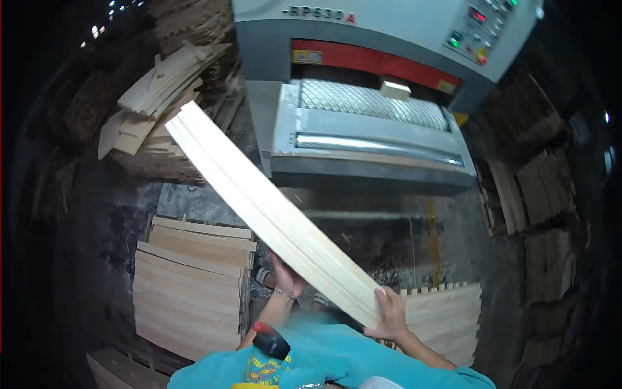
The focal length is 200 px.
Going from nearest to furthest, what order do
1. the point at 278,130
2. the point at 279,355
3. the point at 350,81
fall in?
the point at 279,355, the point at 278,130, the point at 350,81

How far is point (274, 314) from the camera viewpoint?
0.395 meters

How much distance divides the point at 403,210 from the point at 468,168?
1014 millimetres

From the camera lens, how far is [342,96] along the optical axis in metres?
0.675

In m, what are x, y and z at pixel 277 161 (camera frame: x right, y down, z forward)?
(-0.107, -0.108, 0.582)

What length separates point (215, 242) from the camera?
119.2cm

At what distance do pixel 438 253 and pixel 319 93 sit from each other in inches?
63.03

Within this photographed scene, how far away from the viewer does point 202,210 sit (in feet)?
4.822

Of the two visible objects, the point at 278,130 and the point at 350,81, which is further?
the point at 350,81

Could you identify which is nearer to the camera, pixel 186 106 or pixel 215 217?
pixel 186 106

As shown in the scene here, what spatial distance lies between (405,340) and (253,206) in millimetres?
488

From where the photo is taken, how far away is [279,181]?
1.483m

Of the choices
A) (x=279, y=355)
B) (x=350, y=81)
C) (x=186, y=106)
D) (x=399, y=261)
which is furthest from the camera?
(x=399, y=261)

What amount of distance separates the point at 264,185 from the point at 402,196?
1.431 metres

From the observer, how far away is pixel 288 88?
2.197ft

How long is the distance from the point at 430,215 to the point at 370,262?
76.3 centimetres

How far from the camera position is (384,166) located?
0.599 m

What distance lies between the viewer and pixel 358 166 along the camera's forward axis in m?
0.586

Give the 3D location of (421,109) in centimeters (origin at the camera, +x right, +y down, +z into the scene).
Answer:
(46.1, -38.0, 70.8)

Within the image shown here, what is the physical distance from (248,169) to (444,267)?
1781 mm

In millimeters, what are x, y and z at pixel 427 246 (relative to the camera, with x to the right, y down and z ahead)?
(983, 417, 1485)

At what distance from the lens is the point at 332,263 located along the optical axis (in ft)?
1.456
